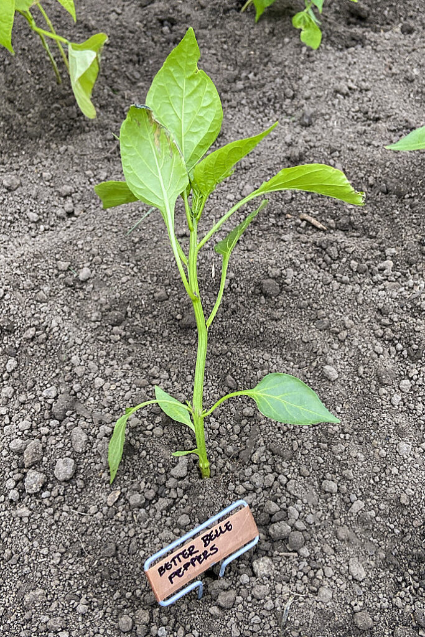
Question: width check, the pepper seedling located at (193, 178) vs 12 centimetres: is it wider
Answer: yes

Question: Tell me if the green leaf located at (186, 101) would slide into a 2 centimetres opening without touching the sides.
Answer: no

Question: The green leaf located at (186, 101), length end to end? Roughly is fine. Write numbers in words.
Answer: ten centimetres

